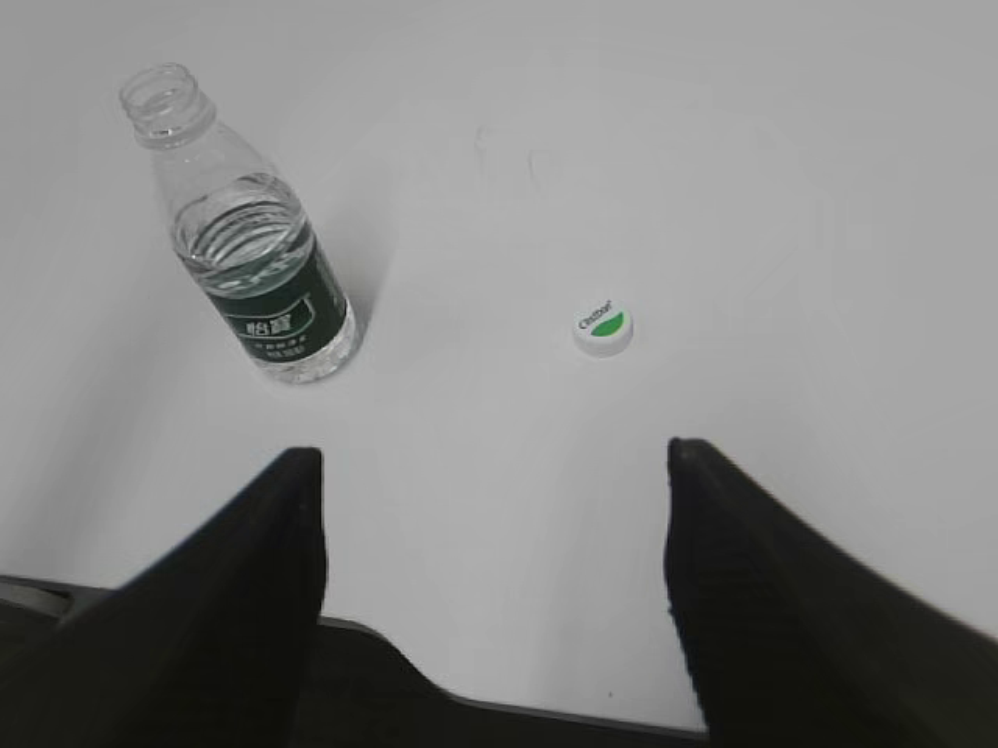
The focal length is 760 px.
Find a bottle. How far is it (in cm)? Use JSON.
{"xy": [240, 229], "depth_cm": 32.4}
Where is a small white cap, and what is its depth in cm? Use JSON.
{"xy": [604, 326], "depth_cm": 38.9}
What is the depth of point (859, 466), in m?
0.346
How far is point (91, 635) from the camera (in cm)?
7.1
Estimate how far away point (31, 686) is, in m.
0.063
